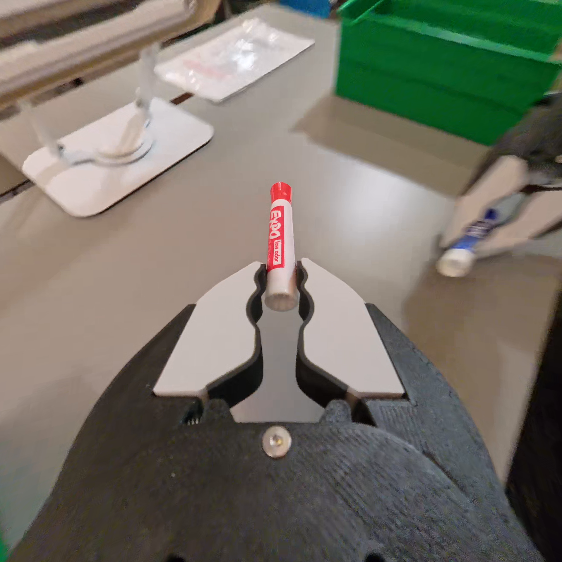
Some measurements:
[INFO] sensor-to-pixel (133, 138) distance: 33.9 cm
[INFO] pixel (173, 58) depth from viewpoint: 46.9 cm
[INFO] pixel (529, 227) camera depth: 20.7 cm
